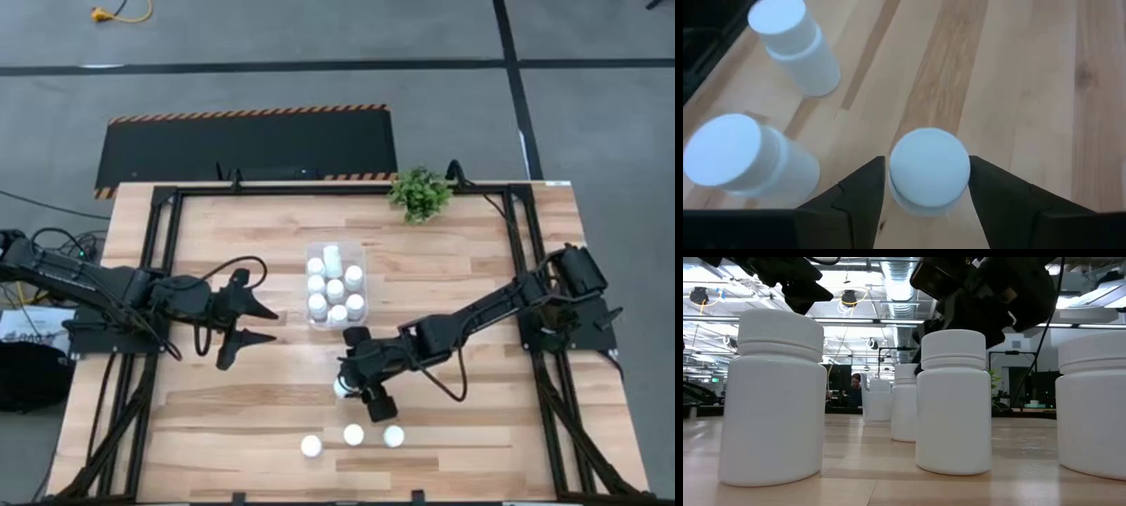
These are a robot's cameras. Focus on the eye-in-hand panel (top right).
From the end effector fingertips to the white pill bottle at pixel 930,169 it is 1.3cm.
